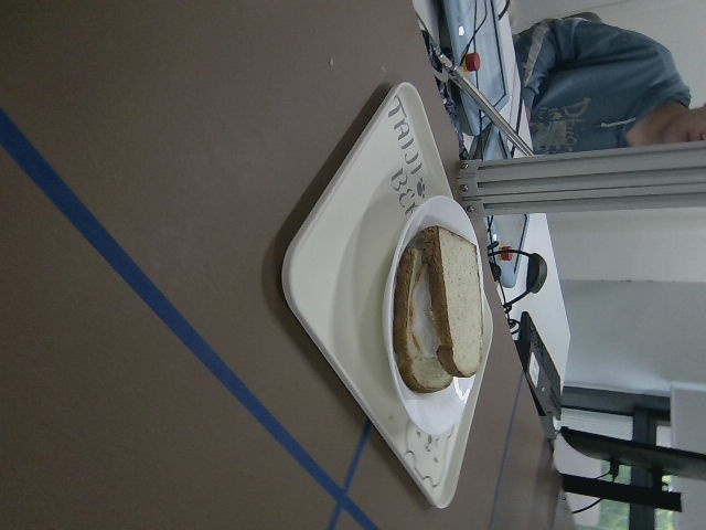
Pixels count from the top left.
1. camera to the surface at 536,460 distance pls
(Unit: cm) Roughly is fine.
That's 98cm.
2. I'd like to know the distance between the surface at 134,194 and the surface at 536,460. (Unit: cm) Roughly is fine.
Looks like 95cm.
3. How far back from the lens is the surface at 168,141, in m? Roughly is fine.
Approximately 0.27m.
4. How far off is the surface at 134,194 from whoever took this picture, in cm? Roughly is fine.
It's about 25cm away.
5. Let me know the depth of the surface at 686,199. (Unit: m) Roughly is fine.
Estimated at 0.52m.
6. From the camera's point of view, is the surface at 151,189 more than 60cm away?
nope
